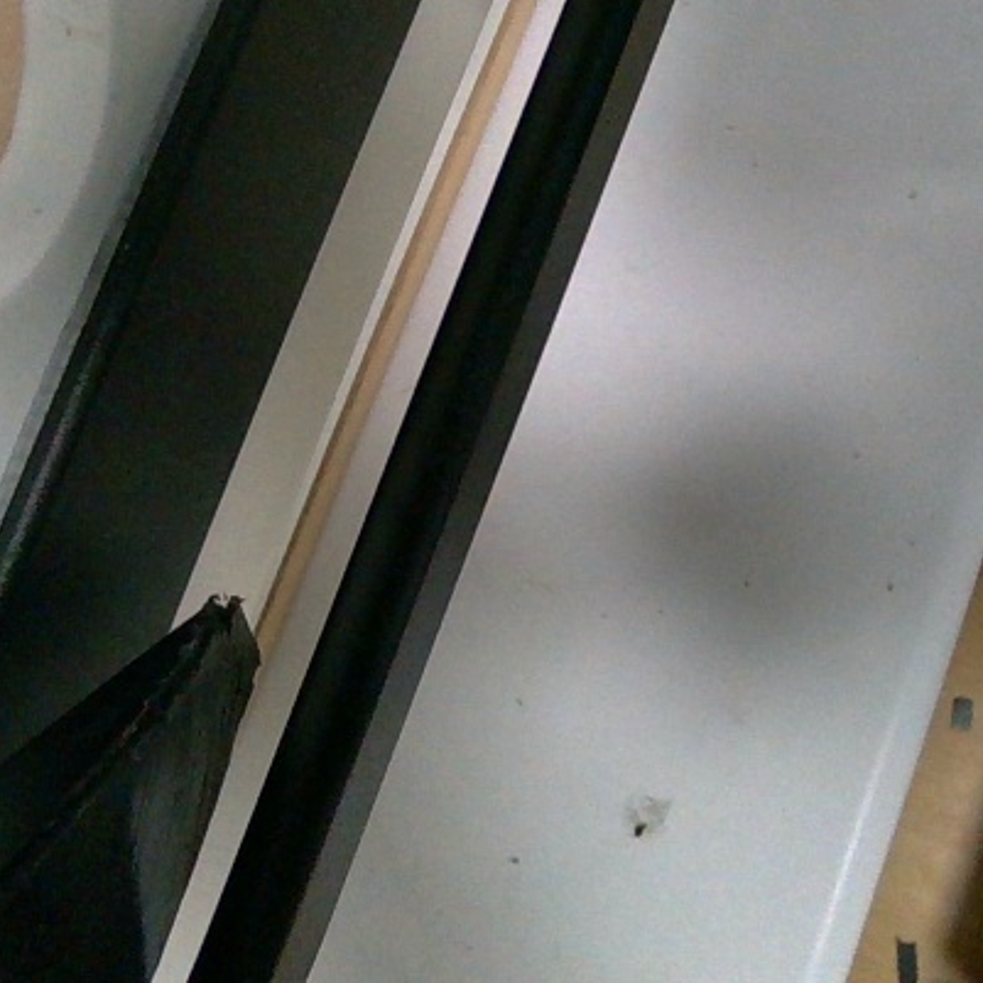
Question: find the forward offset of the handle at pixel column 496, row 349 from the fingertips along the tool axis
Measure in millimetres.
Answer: 6 mm

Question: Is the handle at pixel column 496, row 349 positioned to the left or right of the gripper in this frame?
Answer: Left

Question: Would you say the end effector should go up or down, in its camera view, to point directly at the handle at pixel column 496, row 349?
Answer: Up

